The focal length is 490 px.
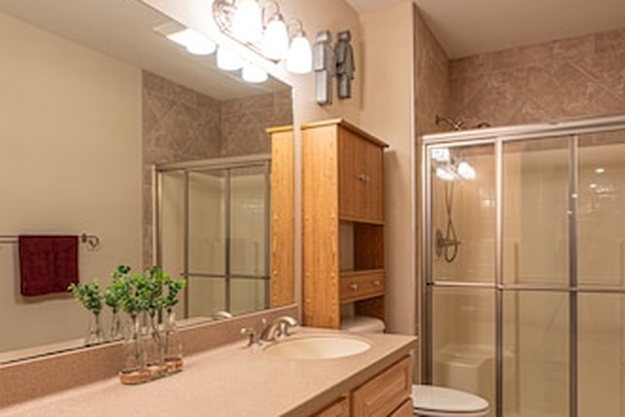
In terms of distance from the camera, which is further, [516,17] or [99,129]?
[516,17]

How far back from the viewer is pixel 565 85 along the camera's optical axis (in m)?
3.42

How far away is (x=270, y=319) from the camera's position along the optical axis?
2.01 m

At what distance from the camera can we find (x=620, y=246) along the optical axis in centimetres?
266

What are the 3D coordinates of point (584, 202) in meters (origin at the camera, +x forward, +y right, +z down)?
(2.76, 1.48, -0.01)

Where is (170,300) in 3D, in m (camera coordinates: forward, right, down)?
(1.38, -0.40, 0.27)

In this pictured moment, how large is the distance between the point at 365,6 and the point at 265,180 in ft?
4.77

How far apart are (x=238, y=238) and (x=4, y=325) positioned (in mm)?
913

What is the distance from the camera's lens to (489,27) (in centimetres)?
327

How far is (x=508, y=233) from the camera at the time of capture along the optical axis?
9.42ft

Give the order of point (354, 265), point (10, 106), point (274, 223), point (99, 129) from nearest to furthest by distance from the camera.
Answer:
point (10, 106)
point (99, 129)
point (274, 223)
point (354, 265)

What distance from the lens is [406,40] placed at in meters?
2.92

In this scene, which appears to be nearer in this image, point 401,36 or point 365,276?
point 365,276

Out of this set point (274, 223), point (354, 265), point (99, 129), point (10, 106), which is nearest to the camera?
point (10, 106)

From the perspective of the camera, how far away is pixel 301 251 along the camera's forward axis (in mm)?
2268

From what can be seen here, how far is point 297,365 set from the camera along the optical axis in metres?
1.43

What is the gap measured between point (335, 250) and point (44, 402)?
136 centimetres

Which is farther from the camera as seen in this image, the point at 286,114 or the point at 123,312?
the point at 286,114

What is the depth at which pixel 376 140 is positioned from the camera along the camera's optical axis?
2.65m

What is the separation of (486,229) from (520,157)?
444 mm

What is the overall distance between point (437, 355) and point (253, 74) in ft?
6.23

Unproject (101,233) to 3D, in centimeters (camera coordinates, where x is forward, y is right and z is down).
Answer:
(133, -58, 7)

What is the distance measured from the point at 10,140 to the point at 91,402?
2.06 feet
